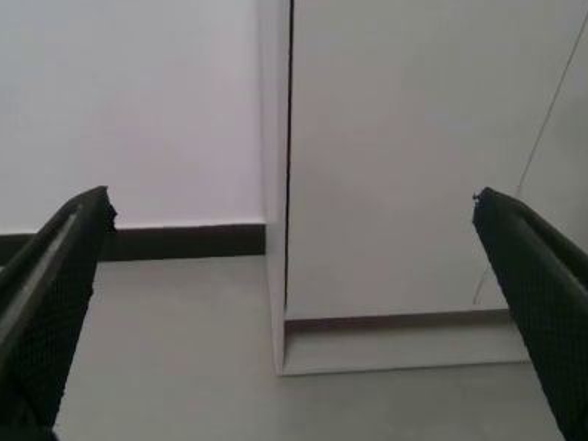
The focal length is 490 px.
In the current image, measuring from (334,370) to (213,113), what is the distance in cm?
39.2

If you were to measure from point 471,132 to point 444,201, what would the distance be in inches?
2.98

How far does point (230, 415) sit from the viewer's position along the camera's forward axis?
614mm

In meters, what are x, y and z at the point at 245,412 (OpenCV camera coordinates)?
(-0.064, 0.250, 0.617)

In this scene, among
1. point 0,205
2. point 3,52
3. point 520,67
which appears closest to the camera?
point 520,67

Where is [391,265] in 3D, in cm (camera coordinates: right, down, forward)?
(10.5, 4.9, 53.3)

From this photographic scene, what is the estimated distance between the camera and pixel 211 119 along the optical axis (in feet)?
2.171

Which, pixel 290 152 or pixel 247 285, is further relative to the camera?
pixel 247 285

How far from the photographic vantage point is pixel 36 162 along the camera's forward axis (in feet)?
2.183

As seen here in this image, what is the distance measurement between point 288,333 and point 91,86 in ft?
1.417

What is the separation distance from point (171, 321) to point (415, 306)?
0.353 meters

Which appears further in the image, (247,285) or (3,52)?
(247,285)

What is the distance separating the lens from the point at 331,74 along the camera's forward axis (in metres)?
0.382

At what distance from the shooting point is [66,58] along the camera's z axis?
587 millimetres

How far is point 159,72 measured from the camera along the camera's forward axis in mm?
613

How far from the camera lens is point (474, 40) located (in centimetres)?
38.3

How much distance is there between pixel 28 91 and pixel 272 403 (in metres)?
0.525

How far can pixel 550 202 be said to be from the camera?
1.637ft

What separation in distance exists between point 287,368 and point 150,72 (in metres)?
0.438

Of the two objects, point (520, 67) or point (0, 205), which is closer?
point (520, 67)

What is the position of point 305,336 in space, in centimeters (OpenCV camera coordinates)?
(1.4, 16.5, 68.2)

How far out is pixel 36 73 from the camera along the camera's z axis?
1.944 ft

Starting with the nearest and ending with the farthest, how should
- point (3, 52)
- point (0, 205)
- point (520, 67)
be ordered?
1. point (520, 67)
2. point (3, 52)
3. point (0, 205)
